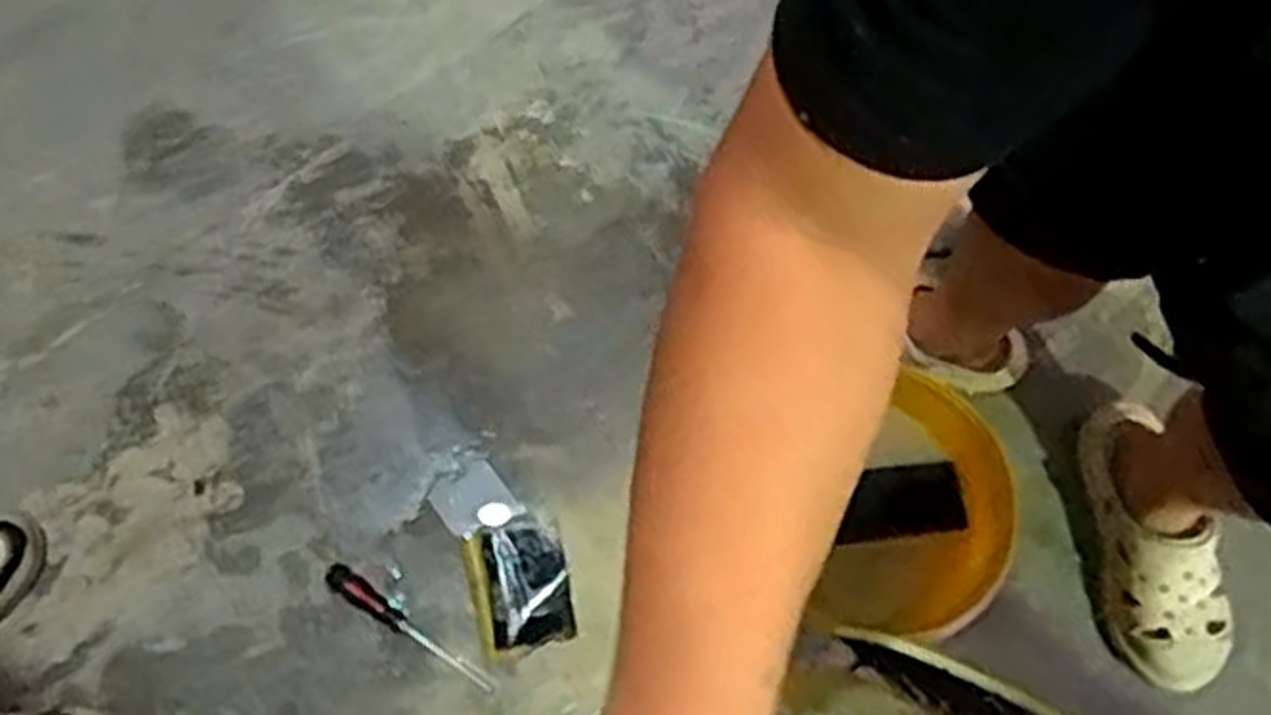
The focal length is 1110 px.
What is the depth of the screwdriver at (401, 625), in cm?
122.2
